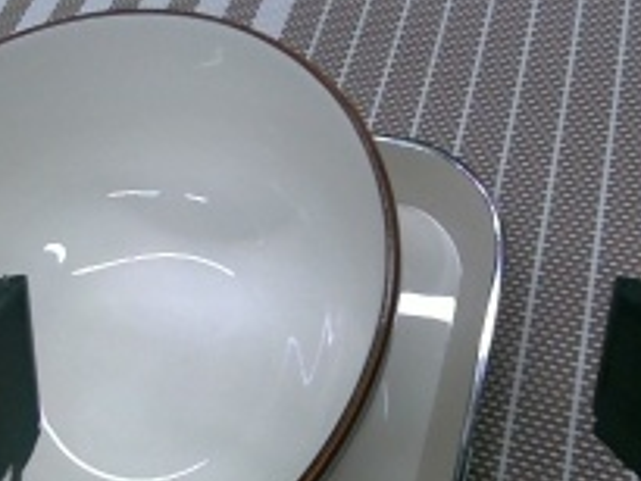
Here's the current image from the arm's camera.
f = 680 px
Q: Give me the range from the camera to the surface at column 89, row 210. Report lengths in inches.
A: About 6.2 inches from the camera.
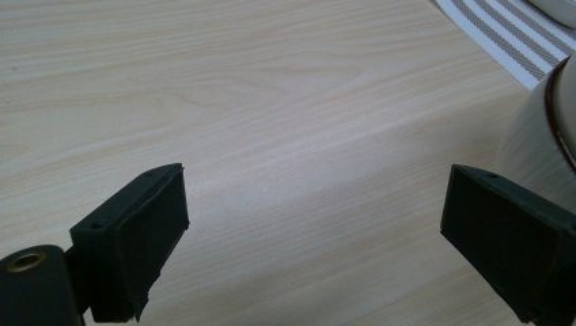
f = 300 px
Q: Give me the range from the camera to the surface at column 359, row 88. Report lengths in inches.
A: About 7.5 inches from the camera.
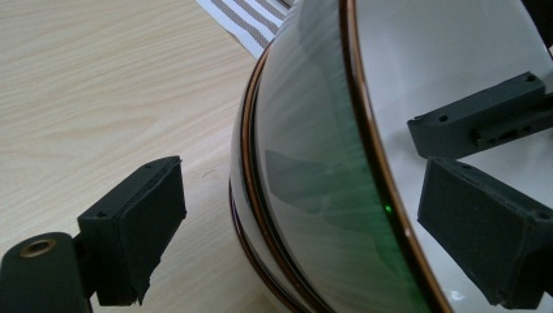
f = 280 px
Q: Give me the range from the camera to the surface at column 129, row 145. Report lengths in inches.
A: About 7.2 inches from the camera.
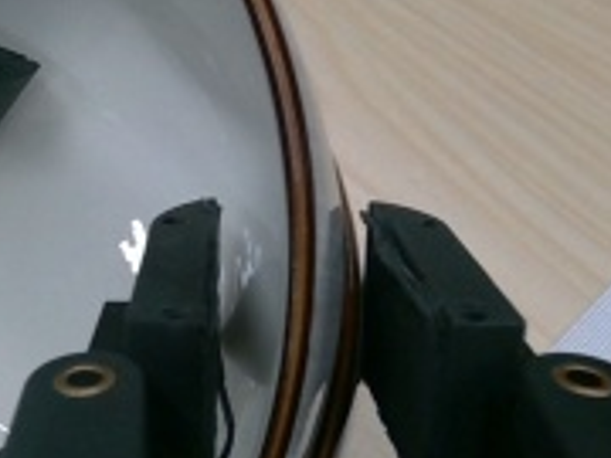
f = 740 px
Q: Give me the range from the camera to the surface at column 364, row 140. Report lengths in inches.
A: About 9.6 inches from the camera.
